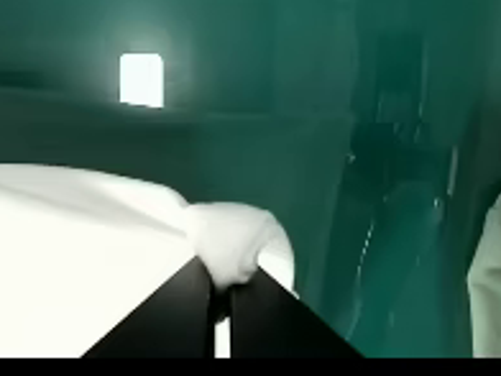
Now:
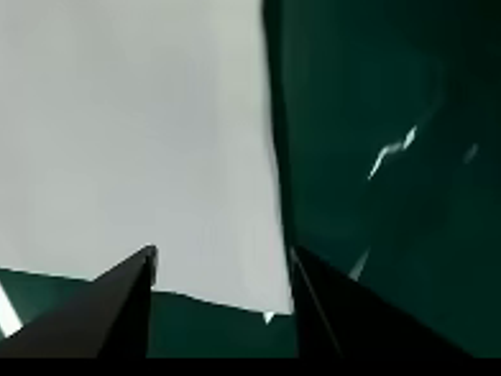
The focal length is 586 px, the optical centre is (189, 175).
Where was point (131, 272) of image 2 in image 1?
on the gripper
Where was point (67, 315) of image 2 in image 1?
on the gripper
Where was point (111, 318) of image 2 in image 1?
on the gripper
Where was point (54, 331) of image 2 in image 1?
on the gripper
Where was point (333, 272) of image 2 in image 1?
on the gripper
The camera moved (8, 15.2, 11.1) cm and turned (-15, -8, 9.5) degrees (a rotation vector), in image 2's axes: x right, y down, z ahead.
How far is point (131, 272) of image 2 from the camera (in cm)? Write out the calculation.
Match in image 1: it moves with the camera, so can't triangulate
Estimated depth ≈ 14.5 cm
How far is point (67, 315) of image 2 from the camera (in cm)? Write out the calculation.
Match in image 1: it moves with the camera, so can't triangulate
Estimated depth ≈ 12.0 cm
